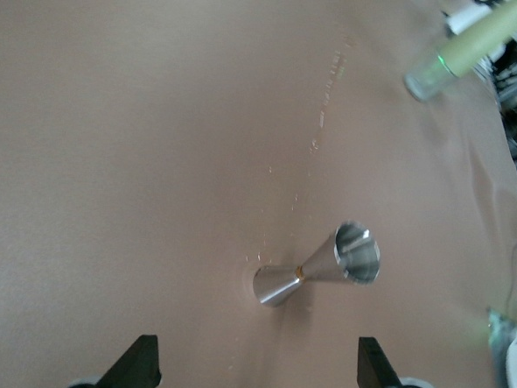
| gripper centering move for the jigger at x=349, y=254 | 7 centimeters right, 2 centimeters up |
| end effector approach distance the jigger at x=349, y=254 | 11 centimeters |
